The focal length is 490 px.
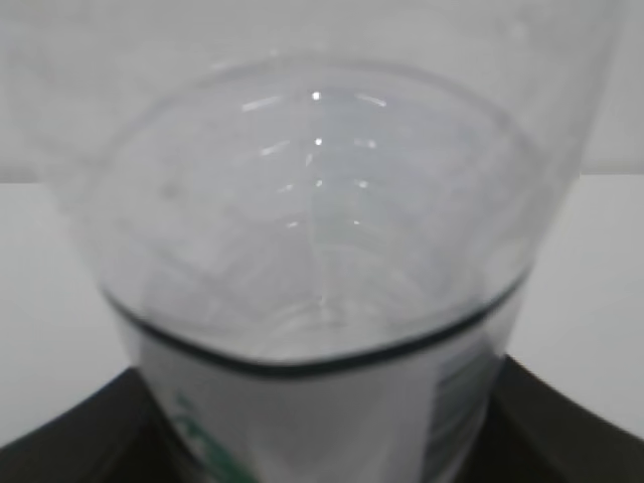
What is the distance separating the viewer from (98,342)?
282 mm

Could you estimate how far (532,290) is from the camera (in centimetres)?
30.6

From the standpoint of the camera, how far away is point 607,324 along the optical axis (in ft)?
0.93

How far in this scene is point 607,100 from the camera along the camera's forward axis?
386 millimetres

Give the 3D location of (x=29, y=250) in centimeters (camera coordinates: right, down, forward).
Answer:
(-20.4, 1.8, 34.5)

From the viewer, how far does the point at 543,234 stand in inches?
13.72

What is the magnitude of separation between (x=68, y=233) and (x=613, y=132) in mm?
430

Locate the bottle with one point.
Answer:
(312, 232)

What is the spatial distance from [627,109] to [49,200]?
45.9cm

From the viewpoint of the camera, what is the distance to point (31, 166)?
0.41 m

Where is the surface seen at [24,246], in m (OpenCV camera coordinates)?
(-0.209, 0.015, 0.348)

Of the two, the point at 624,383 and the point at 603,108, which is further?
the point at 603,108

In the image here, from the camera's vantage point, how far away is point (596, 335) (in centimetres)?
27.8

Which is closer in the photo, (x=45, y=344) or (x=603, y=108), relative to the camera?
(x=45, y=344)

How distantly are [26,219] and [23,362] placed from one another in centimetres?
13.9

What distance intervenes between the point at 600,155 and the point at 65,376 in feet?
1.39

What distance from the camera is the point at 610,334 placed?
0.28 metres
